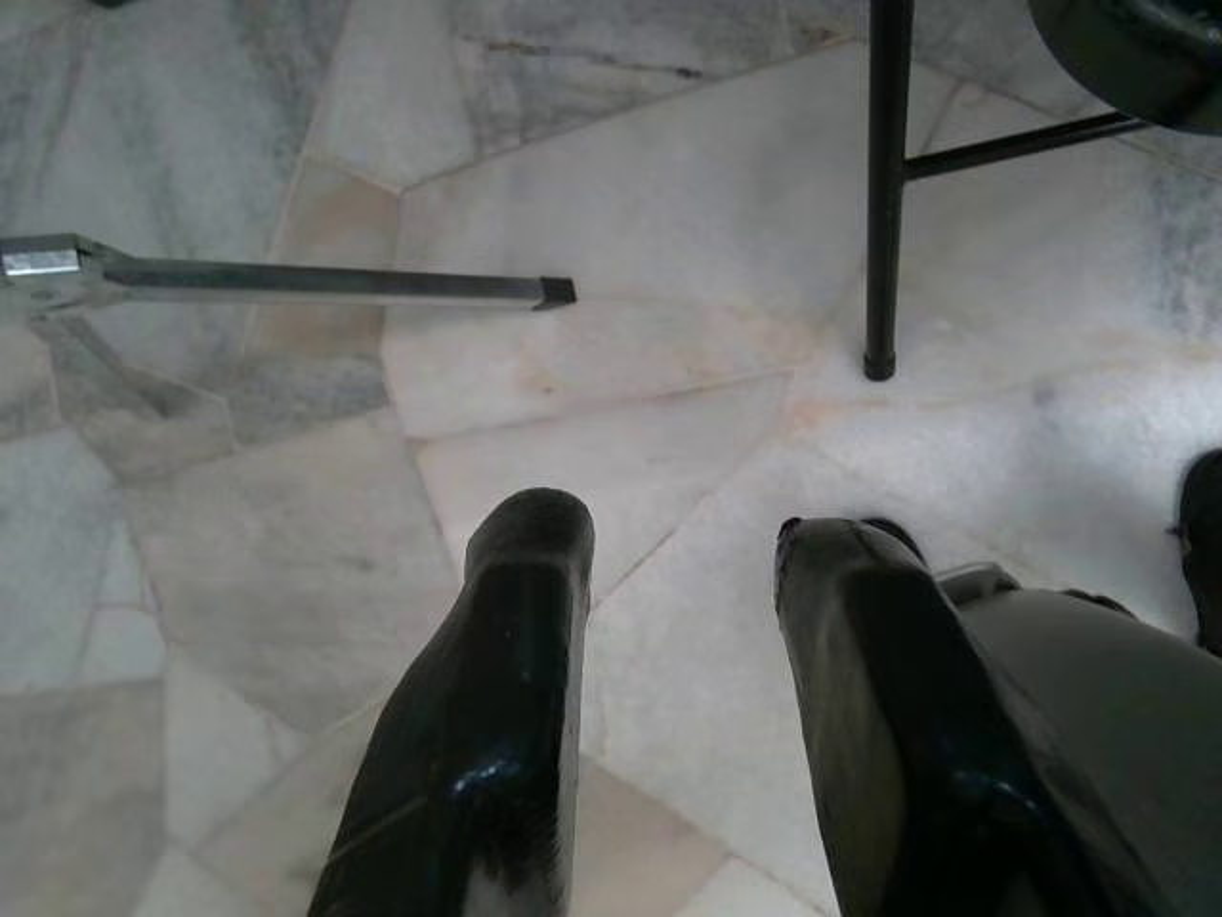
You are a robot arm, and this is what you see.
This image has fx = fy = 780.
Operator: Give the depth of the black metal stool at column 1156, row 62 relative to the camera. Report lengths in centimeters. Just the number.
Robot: 22.0
